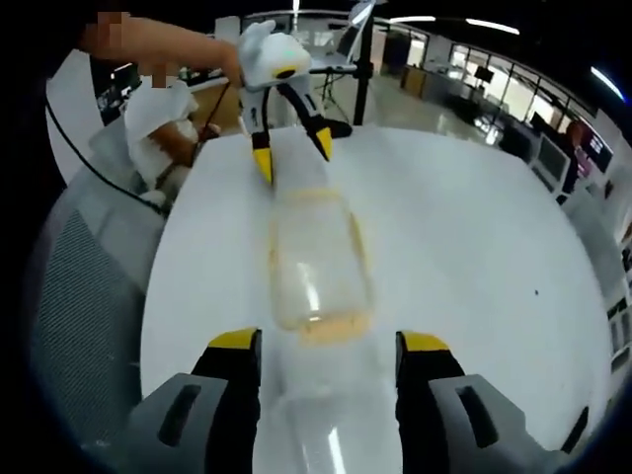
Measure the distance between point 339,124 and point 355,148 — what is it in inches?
3.19

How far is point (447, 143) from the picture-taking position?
1.553 feet

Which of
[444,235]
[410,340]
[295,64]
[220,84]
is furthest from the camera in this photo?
[220,84]

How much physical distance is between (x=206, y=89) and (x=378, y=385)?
73.41 inches

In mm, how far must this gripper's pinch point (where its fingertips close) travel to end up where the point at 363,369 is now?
81

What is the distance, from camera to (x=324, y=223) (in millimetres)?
268

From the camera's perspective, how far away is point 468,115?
3.177m

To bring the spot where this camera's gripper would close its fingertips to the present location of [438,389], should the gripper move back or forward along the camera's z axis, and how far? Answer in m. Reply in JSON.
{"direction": "back", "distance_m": 0.077}

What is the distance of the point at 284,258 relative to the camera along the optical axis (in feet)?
0.773

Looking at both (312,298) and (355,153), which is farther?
(355,153)

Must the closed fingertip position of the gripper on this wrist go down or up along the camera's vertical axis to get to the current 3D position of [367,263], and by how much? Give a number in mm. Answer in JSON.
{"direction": "up", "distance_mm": 29}

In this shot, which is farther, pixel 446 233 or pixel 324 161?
pixel 324 161

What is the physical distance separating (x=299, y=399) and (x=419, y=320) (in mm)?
144

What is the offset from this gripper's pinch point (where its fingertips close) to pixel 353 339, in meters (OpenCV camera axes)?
(0.016, 0.040, 0.057)

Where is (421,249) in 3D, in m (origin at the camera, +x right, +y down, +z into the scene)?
(0.124, 0.012, 0.250)

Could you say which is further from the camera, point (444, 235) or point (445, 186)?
point (445, 186)

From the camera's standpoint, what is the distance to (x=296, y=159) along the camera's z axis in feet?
1.173

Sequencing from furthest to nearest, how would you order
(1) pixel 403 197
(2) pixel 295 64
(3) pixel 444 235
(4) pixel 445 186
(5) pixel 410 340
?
(4) pixel 445 186 > (1) pixel 403 197 > (3) pixel 444 235 > (2) pixel 295 64 > (5) pixel 410 340

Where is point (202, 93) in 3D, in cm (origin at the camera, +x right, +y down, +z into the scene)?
(-94.0, -113.5, 110.9)

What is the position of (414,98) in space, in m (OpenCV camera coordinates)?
(1.954, -3.103, 3.489)

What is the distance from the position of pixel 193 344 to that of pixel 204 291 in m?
0.063

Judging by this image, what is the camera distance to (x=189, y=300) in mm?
196

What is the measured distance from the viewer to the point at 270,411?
0.453 feet

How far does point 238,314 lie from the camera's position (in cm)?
19.3

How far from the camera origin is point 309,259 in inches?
9.29

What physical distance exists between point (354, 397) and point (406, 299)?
11.7 cm

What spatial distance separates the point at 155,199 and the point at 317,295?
0.686 metres
